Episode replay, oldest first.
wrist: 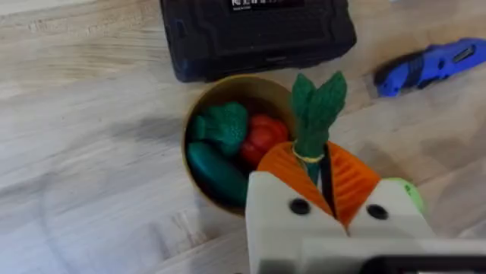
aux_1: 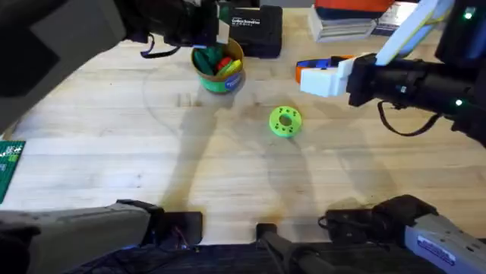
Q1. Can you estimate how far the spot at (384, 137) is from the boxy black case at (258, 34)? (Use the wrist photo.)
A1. approx 24.3 centimetres

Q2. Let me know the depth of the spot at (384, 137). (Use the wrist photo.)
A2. Its depth is about 40.9 centimetres.

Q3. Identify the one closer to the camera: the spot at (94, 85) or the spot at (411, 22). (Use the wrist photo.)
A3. That's the spot at (94, 85).

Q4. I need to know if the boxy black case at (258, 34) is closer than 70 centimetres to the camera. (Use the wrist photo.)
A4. Yes

